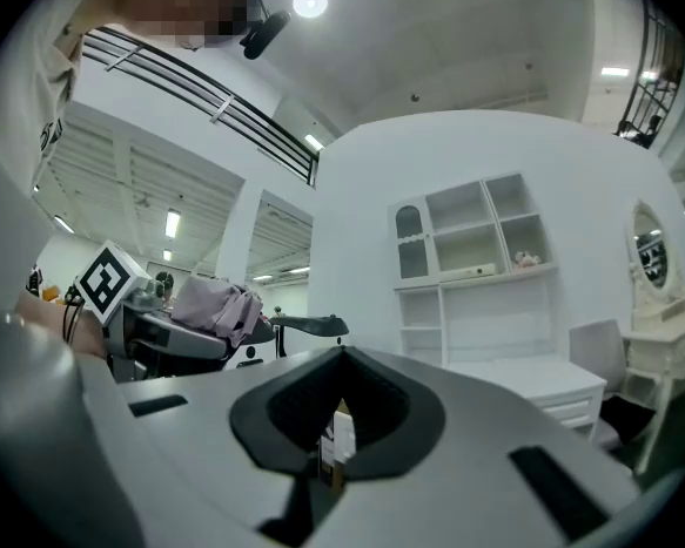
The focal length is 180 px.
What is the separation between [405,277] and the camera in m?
1.09

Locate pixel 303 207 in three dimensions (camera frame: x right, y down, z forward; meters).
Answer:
(-0.490, -0.840, 2.112)

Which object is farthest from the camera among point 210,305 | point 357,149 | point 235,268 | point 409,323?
point 357,149

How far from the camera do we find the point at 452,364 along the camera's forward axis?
0.95 m

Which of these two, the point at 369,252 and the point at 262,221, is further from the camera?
the point at 262,221

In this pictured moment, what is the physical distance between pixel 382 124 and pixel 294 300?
15.842ft

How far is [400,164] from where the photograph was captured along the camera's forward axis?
5.005 ft

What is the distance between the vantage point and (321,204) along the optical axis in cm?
218.4

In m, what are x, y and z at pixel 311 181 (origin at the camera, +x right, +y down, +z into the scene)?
(-0.465, -1.401, 2.461)

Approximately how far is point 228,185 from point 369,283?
1806mm

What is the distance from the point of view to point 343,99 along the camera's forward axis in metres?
2.99

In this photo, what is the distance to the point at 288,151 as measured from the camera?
2238 mm

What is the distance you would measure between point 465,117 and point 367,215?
1.43 meters

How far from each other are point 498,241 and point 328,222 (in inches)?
65.81

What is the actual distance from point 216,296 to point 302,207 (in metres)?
2.14

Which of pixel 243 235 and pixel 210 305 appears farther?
pixel 243 235

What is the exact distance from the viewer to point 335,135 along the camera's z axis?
325.1 cm

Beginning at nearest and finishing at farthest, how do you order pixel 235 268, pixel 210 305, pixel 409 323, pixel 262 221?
pixel 210 305, pixel 409 323, pixel 235 268, pixel 262 221

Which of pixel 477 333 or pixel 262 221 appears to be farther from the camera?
pixel 262 221

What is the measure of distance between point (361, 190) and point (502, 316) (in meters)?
1.69

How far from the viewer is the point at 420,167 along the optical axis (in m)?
1.39

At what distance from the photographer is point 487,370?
28.67 inches

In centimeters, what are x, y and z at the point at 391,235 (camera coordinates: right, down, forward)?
(34.8, -27.1, 120.4)
